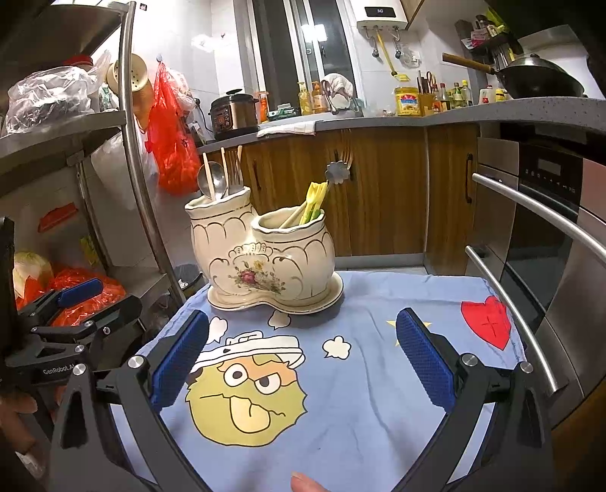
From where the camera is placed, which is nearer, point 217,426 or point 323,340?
point 217,426

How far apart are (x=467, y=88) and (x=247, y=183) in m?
1.360

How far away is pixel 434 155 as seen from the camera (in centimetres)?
82.3

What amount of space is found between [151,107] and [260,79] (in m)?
1.205

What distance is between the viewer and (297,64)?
1.377 metres

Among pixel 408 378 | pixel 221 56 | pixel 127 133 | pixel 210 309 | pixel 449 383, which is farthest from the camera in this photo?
pixel 221 56

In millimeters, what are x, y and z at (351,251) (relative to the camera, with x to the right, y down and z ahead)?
(275, 20, 1226)

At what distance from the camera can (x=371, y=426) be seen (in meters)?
0.139

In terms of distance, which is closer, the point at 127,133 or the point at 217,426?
the point at 217,426

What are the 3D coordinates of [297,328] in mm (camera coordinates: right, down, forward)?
(-4, 94, 263)

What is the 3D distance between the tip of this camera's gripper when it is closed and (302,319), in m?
0.155

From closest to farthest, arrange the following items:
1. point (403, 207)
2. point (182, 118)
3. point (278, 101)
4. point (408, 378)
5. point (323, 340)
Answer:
point (408, 378)
point (323, 340)
point (182, 118)
point (403, 207)
point (278, 101)

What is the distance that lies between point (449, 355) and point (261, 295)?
0.241 metres

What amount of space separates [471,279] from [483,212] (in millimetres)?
362

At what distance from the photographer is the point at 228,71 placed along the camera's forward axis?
1235 mm

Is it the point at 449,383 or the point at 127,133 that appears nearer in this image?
the point at 449,383

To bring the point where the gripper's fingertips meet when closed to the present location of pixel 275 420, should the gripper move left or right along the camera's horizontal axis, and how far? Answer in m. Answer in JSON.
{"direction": "left", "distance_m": 0.022}

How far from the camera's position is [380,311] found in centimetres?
26.0

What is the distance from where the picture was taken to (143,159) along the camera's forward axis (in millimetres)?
614

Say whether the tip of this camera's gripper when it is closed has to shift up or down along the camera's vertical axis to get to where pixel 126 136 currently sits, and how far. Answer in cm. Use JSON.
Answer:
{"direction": "up", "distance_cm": 30.1}

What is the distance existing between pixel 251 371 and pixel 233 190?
214 mm

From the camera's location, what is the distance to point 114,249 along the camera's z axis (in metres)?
0.657

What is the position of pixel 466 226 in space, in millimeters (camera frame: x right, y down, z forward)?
(536, -71, 613)

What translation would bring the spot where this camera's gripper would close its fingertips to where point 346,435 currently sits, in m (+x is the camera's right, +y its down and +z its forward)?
(0.036, 0.111, 0.007)

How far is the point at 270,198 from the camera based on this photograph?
1.172 metres

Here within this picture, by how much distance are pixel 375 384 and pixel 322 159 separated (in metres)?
1.012

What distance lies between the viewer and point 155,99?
2.520ft
